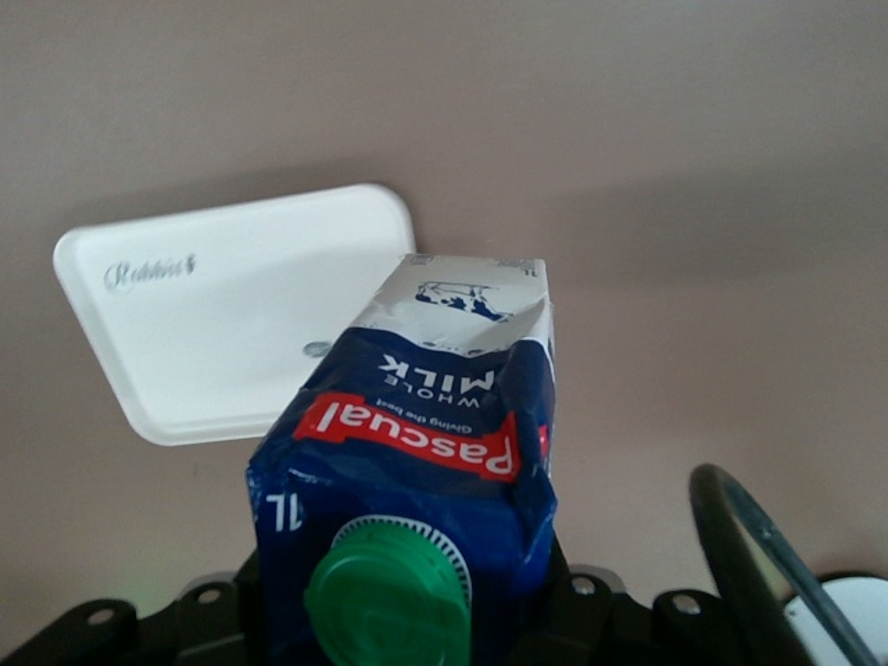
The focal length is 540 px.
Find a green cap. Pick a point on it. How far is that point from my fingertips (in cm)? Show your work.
Where the fingertips would meet: pixel (412, 530), depth ≈ 16.4 cm
Green cap: pixel (386, 604), depth ≈ 10.3 cm
Forward = object depth − fingertip depth = 10.3 − 16.4 = -6.1 cm
Right of the fingertips ≈ -0.1 cm
Down from the fingertips ≈ -0.8 cm
Distance = √(forward² + right² + down²) = √((-6.1)² + (-0.1)² + (-0.8)²) = 6.2 cm
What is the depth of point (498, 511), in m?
0.107
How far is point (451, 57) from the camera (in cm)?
38.5
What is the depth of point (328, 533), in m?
0.111
